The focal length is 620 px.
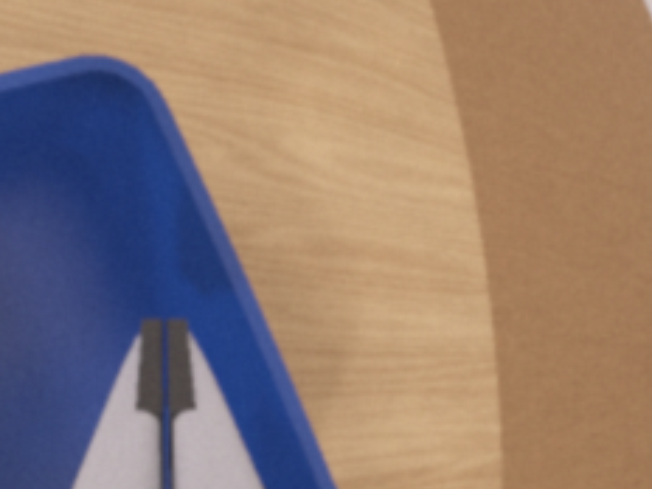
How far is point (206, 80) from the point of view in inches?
9.65

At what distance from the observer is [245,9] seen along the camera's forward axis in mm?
271

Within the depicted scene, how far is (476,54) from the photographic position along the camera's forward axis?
217.2 cm

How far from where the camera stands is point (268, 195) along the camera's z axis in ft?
0.81

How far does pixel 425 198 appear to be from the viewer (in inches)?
12.18

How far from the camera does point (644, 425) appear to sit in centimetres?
234.1

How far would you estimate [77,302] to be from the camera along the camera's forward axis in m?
0.18

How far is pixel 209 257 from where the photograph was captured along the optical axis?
6.56 inches

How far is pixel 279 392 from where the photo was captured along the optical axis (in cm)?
16.3
